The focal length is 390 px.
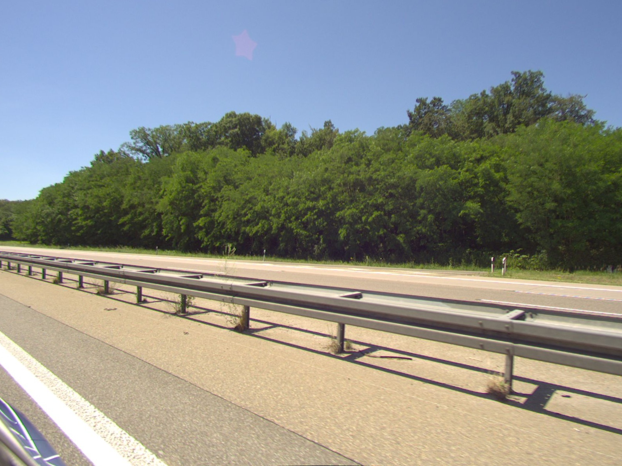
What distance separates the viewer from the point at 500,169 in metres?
37.0

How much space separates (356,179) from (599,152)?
2048 cm

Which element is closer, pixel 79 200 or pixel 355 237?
pixel 355 237

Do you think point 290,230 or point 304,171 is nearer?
point 290,230

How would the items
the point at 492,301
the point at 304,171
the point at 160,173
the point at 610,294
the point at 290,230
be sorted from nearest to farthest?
the point at 492,301
the point at 610,294
the point at 290,230
the point at 304,171
the point at 160,173

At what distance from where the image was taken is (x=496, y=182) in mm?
35605

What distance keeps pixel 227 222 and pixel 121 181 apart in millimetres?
29264

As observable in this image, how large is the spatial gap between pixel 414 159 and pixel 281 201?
15.6 metres

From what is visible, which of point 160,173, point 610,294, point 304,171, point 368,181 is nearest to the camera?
point 610,294

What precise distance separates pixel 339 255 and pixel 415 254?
8.18 m

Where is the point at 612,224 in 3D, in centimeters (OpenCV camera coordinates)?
(2505, -71, 3115)

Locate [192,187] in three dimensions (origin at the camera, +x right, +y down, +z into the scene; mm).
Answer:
(-15576, -5813, 51837)

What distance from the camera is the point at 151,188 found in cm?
6430

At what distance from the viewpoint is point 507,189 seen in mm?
35532

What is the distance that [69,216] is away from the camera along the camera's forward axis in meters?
77.4

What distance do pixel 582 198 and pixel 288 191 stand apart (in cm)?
2774

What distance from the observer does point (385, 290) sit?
12647 mm

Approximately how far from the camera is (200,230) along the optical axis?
52008mm

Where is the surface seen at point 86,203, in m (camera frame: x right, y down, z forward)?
(-40.83, -5.25, 72.49)

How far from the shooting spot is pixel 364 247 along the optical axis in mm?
41930

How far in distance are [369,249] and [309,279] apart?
25067mm

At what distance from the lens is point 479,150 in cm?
4000
